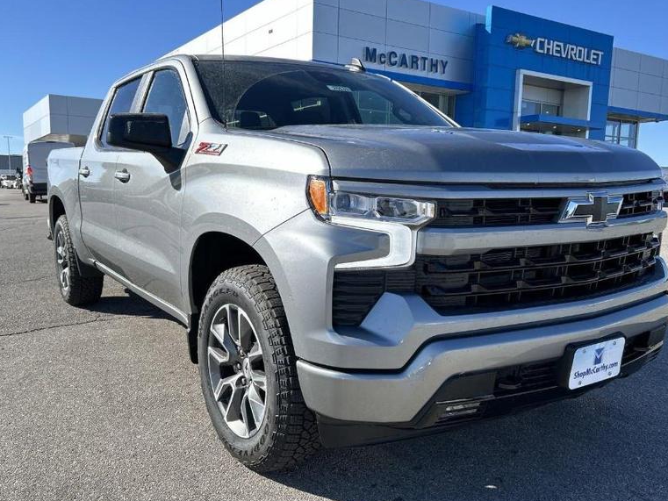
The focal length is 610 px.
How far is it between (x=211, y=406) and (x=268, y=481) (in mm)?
454

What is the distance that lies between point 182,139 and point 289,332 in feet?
4.75

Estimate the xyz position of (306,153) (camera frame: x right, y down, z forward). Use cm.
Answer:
(-10, -35, 219)

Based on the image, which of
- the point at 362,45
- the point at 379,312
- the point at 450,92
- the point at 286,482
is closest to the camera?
the point at 379,312

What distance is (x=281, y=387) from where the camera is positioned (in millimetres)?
2238

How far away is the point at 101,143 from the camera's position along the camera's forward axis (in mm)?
4411

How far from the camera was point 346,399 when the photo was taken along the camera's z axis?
2.03m

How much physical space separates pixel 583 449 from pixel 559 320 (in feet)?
3.11

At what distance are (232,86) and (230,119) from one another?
297 millimetres

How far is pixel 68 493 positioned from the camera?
241cm

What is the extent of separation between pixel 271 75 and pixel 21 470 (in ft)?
7.78

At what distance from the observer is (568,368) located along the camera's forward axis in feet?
7.38

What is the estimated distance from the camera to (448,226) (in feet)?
6.85

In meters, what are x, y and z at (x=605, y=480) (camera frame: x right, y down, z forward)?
(1.16, 0.99, 2.59)

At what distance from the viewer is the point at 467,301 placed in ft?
7.05

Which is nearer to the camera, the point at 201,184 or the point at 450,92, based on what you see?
the point at 201,184

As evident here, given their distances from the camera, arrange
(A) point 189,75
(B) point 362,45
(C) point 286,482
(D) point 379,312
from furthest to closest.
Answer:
(B) point 362,45, (A) point 189,75, (C) point 286,482, (D) point 379,312

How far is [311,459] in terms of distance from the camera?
8.89 feet

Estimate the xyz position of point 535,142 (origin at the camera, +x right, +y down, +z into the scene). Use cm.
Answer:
(83, -44, 254)

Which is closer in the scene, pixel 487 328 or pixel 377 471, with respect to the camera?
pixel 487 328

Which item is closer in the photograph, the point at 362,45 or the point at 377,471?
the point at 377,471

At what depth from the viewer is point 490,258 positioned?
2184mm

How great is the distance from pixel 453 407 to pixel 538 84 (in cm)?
3178
